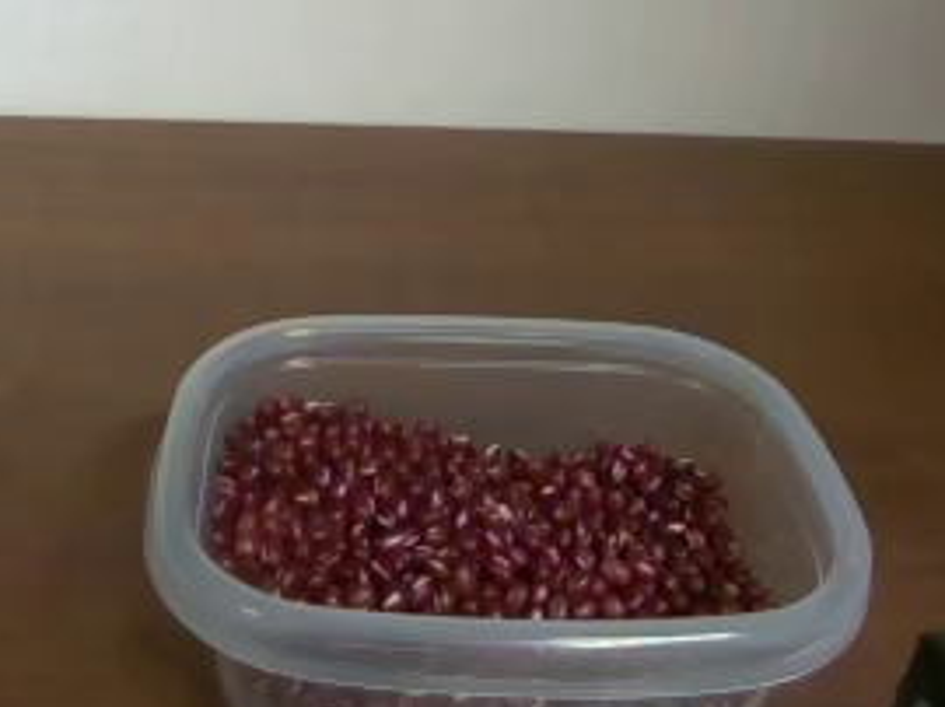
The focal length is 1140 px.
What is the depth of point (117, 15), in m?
0.601
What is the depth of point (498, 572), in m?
0.282
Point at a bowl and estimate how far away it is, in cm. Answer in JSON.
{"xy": [390, 701], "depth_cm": 24.3}
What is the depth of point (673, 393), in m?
0.313
